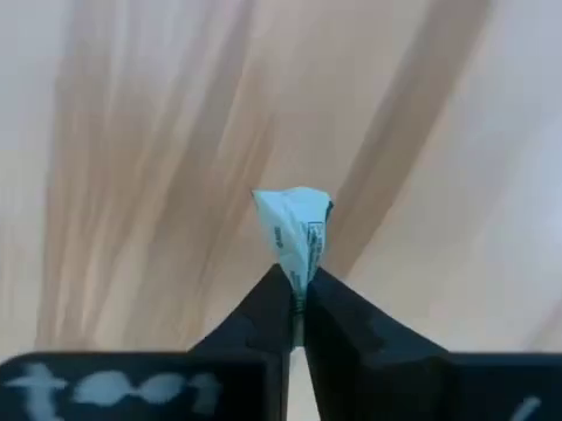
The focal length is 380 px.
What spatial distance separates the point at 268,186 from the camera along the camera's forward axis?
11.5cm

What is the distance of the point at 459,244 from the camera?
0.120 m

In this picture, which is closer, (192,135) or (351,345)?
(351,345)

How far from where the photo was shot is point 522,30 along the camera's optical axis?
3.98 inches

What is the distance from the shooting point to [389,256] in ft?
0.397

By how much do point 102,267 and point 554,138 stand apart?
14.3 centimetres

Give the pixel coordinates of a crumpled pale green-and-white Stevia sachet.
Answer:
(294,234)

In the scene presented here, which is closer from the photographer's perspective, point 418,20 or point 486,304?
point 418,20

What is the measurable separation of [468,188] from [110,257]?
0.375 ft

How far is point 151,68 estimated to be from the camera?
4.11 inches

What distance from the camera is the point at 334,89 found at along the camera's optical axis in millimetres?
106

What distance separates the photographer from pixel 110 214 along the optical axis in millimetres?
118

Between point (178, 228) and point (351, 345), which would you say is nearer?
point (351, 345)

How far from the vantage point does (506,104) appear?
107mm

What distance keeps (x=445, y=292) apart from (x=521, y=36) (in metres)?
0.077

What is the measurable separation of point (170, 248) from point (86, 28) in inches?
2.66

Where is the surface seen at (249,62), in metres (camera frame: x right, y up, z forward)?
(-0.009, 0.041, 0.104)

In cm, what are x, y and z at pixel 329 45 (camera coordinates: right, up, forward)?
(1.3, 4.4, 10.3)
